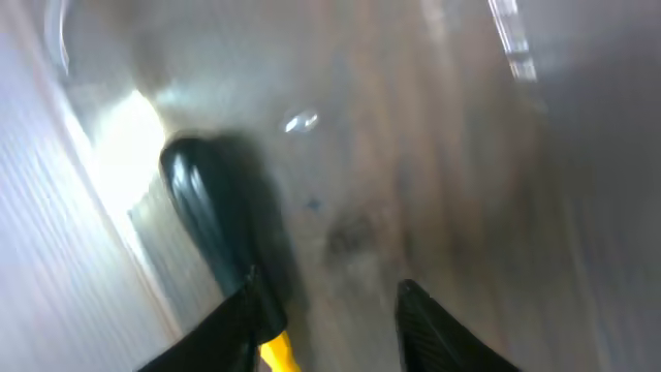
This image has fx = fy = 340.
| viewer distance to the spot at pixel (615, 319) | 0.140 m |
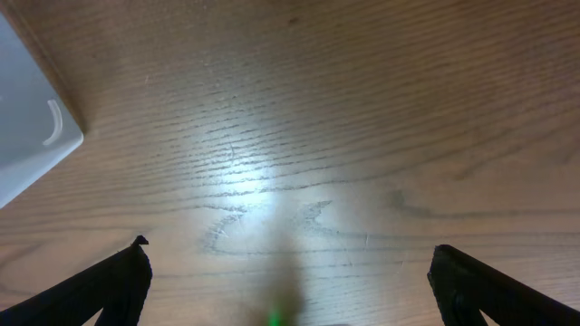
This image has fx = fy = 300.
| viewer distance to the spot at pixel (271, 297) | 0.302 m |
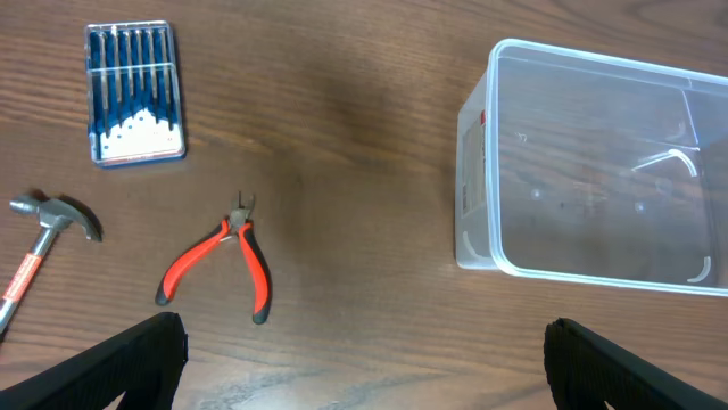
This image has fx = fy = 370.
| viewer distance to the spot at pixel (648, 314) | 0.356 m |
